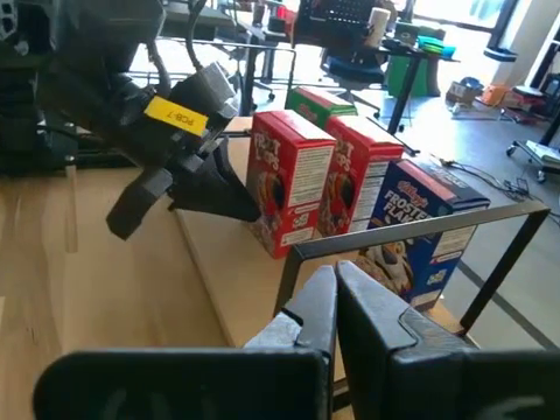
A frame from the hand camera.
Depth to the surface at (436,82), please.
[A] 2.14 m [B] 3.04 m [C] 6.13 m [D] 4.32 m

D

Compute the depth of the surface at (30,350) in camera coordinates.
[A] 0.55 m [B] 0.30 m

B

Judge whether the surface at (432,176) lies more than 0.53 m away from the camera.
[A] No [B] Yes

A

